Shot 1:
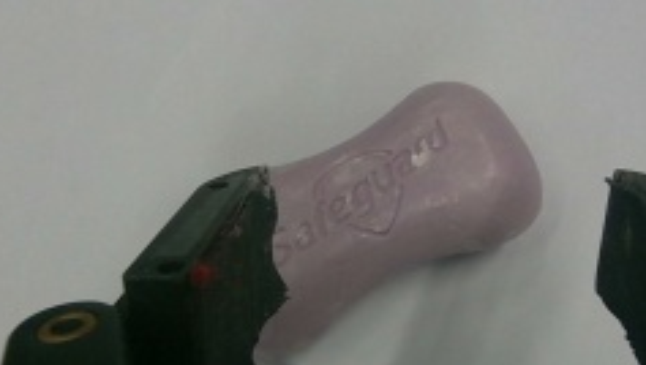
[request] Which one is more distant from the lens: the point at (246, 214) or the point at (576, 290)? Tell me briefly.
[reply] Farther: the point at (576, 290)
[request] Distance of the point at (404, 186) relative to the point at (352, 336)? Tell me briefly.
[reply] Close to 1.9 in.
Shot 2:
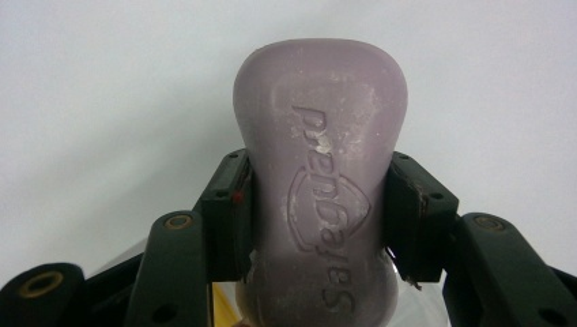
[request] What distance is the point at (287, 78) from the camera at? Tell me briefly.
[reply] I'd estimate 3.3 in.
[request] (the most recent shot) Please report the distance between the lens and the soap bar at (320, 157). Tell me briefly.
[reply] The depth is 3.3 in.
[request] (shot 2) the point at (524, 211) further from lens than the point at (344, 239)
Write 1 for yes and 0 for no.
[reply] 1
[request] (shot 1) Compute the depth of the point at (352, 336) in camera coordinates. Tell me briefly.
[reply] Somewhere near 6.7 in.
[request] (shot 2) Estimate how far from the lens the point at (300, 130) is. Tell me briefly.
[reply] The depth is 3.3 in.
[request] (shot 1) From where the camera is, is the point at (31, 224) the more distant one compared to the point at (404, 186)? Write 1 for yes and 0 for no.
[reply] 1
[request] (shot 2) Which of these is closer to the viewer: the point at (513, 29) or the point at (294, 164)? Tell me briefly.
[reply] The point at (294, 164) is closer to the camera.
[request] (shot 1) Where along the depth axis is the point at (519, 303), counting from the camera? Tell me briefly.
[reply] 6.5 in from the camera.
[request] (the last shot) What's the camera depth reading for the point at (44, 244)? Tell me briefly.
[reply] 7.0 in.
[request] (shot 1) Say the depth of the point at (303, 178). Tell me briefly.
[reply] Maybe 6.2 in.
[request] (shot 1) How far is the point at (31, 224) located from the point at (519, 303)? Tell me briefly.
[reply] 6.2 in or so.
